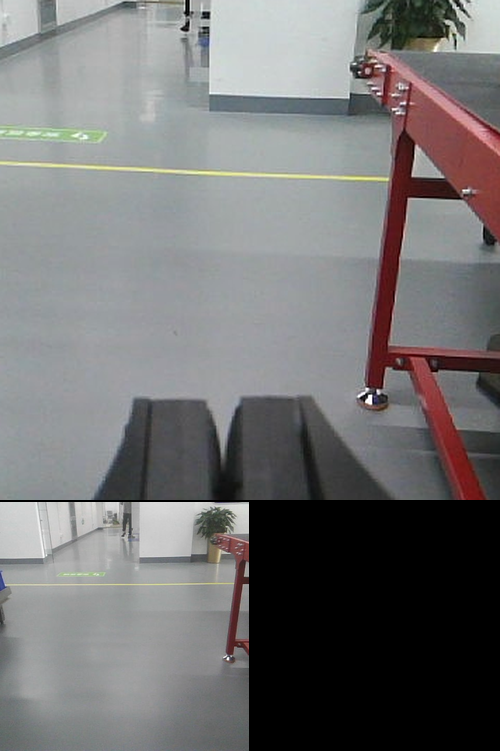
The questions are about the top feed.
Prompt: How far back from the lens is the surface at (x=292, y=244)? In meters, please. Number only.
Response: 2.49

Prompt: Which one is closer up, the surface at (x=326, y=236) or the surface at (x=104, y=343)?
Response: surface at (x=104, y=343)

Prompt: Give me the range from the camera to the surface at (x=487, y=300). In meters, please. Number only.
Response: 2.18

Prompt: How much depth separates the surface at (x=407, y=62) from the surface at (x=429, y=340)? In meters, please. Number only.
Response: 0.27

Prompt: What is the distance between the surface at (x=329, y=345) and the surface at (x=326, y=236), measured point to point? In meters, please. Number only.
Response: 0.77

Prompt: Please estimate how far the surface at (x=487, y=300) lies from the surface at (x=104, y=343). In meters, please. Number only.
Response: 1.18

